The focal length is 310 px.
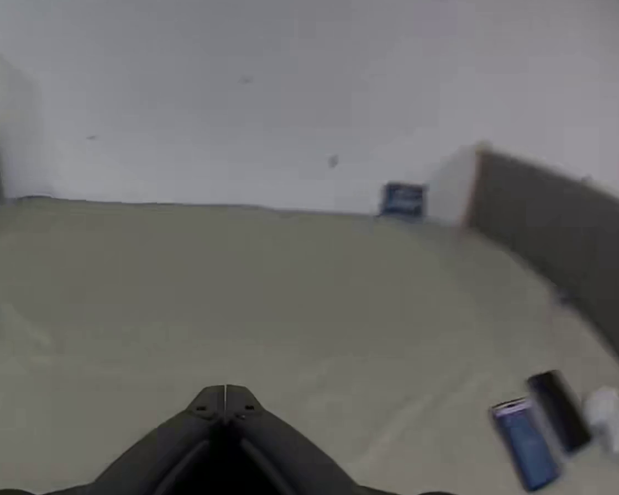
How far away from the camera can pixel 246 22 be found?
0.928 metres

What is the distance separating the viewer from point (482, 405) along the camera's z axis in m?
0.401

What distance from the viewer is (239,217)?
3.356 ft

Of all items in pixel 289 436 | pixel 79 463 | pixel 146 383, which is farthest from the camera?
pixel 146 383

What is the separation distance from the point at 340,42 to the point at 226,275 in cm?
92.9

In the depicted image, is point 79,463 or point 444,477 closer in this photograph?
point 79,463

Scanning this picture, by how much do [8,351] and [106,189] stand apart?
0.974 m

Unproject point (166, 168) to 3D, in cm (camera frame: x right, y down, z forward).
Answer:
(-54.1, -31.4, 110.0)

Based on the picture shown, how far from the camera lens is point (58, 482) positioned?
18.6 centimetres

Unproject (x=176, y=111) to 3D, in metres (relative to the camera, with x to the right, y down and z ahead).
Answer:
(-0.471, -0.514, 1.024)

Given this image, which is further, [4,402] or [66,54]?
[66,54]

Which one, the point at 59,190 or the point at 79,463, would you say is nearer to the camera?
the point at 79,463

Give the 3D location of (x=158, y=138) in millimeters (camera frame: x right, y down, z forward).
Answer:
(-555, -426, 1052)

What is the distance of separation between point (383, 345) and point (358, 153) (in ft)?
2.745

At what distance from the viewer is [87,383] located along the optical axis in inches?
12.36

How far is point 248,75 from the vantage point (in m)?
1.009

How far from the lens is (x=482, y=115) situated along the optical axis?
114.7 cm

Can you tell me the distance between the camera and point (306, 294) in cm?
62.2

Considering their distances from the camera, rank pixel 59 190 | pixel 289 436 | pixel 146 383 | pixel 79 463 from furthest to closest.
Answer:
1. pixel 59 190
2. pixel 146 383
3. pixel 79 463
4. pixel 289 436

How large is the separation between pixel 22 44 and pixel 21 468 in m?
1.597

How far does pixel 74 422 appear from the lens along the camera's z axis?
257 millimetres

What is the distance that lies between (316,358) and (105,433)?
308 millimetres

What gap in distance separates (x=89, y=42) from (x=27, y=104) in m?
0.424
